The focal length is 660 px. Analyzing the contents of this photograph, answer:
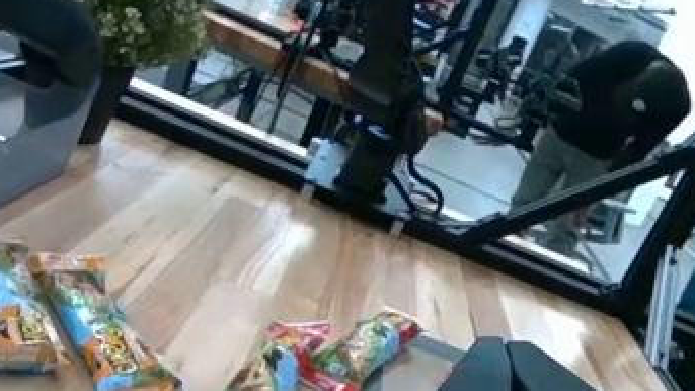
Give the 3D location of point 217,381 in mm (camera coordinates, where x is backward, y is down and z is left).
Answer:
(-394, 110, 75)

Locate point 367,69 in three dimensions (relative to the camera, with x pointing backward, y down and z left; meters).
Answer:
(-0.698, -0.128, -0.024)

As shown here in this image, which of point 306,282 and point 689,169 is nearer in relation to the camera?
point 306,282

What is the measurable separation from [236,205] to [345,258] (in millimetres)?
115

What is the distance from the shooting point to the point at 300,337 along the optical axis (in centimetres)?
43.0

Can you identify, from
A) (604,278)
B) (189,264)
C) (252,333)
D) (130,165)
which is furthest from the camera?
(604,278)

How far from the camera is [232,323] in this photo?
0.46 metres

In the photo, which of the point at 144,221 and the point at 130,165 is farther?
the point at 130,165

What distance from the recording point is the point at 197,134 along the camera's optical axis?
741 millimetres

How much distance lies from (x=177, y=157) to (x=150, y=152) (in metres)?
0.03

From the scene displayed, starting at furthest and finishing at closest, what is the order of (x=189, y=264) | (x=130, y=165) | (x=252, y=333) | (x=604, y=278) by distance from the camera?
(x=604, y=278) > (x=130, y=165) > (x=189, y=264) > (x=252, y=333)

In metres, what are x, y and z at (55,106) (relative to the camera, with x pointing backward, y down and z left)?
(-0.570, -0.068, 0.226)

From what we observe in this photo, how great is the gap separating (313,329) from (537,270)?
0.39 m

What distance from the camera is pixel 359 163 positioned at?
0.74 m

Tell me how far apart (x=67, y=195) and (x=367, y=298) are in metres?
0.25

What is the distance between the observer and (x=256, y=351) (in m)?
0.40

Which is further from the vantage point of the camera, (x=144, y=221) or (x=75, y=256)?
(x=144, y=221)

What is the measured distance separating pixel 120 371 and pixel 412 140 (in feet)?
1.51

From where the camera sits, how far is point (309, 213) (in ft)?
2.31

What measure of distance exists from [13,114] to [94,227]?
0.503 feet

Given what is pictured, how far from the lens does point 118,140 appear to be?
69.4 cm

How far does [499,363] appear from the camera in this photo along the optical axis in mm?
88

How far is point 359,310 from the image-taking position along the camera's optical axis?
1.782 feet
